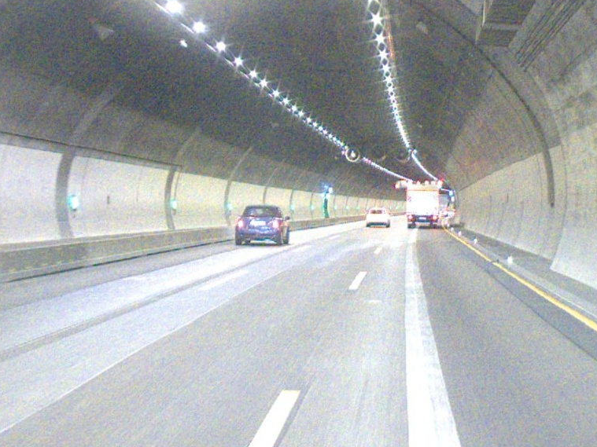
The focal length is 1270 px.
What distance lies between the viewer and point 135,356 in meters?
13.1

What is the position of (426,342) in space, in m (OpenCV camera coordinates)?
(1.46, 1.29, 14.45)

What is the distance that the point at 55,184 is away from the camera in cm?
4660

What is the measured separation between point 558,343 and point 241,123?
203 ft

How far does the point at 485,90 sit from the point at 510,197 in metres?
11.0

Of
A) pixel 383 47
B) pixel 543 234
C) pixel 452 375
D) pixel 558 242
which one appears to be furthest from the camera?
pixel 383 47

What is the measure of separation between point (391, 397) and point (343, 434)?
171cm

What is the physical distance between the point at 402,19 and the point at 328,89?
33748 mm

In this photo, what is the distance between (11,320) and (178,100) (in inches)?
1615

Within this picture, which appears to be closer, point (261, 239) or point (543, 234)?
point (543, 234)

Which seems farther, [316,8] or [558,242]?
[316,8]

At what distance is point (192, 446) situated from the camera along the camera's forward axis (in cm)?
822

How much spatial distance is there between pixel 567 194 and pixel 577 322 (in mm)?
12832

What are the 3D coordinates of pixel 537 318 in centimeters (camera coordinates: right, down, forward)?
(332, 126, 1746)

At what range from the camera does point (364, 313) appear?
59.3 feet

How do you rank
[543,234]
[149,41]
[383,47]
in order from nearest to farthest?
1. [543,234]
2. [149,41]
3. [383,47]

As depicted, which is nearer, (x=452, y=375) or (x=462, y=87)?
(x=452, y=375)

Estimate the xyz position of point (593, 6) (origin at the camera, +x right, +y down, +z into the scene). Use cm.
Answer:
(452, -319, 1915)

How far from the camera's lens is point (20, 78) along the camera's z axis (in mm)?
37757

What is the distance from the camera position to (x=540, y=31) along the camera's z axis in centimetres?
2415

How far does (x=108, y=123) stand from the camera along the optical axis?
50.0 m

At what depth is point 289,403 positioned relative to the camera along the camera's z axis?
32.6 ft

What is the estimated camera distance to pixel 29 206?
143 feet
